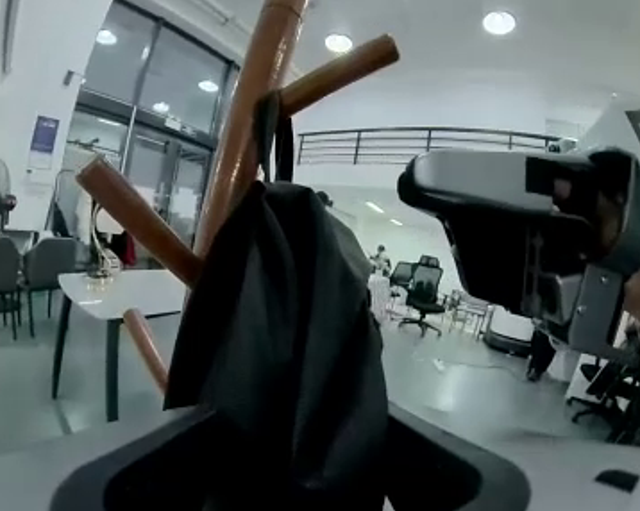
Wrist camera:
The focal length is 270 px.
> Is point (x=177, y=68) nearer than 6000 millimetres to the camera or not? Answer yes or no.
Yes
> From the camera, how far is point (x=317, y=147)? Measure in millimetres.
The camera is 6237 millimetres from point (x=317, y=147).
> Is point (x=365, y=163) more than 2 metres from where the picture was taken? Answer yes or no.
Yes
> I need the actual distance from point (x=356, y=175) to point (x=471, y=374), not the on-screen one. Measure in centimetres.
Roughly 444.8 centimetres.
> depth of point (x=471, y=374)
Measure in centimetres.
Its depth is about 261.3 centimetres.
